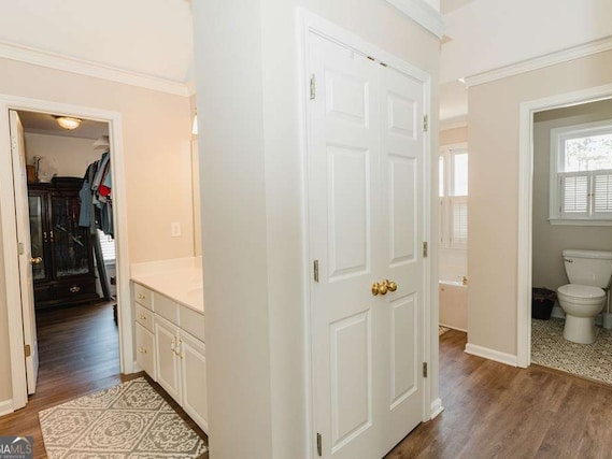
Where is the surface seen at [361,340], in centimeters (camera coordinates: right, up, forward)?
(28, -55, 172)

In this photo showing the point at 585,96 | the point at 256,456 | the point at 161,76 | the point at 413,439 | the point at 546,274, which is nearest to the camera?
the point at 256,456

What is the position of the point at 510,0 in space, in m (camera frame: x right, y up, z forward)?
(1.62, 1.81, 2.73)

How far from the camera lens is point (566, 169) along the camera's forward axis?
398 centimetres

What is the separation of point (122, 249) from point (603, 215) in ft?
15.7

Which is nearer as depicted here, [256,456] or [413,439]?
[256,456]

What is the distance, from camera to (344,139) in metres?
1.57

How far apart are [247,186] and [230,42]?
0.60 meters

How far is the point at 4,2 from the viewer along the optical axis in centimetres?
221

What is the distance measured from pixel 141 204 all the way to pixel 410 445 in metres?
2.67

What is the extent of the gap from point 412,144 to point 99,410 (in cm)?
274

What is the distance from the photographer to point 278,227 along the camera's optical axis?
53.1 inches

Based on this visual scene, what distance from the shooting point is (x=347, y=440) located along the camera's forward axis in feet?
5.46

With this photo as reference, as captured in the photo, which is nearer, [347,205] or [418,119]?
[347,205]

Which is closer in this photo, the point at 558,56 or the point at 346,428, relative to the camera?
the point at 346,428

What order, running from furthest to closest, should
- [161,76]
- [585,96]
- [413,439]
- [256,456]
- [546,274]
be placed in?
[546,274]
[161,76]
[585,96]
[413,439]
[256,456]

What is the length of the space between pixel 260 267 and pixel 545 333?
362 cm

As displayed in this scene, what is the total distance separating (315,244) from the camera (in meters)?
1.48

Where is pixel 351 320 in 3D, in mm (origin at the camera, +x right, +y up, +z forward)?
(217, -437, 1659)

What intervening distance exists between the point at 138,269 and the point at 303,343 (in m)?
2.07

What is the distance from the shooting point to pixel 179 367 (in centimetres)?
221

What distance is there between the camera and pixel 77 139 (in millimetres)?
5235

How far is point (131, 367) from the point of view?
9.66 feet
